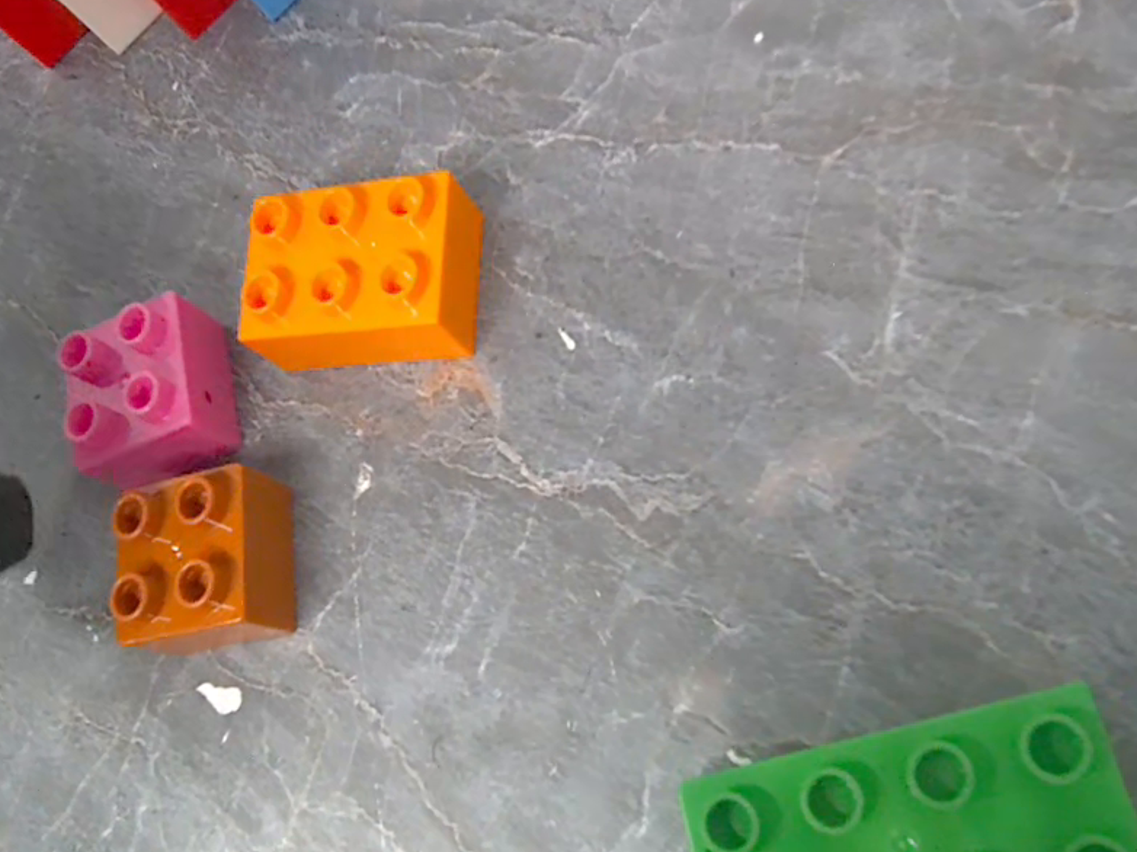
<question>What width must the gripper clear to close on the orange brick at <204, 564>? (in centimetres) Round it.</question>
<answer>Something like 4 cm.</answer>
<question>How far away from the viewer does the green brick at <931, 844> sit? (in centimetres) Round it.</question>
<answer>Its depth is about 15 cm.</answer>
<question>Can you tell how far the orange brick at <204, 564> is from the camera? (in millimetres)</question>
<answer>195 mm, roughly.</answer>
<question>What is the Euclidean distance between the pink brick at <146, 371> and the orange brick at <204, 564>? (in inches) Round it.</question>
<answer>About 2 in, straight-line.</answer>
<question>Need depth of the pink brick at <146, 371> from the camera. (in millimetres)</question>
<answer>Depth: 211 mm.</answer>
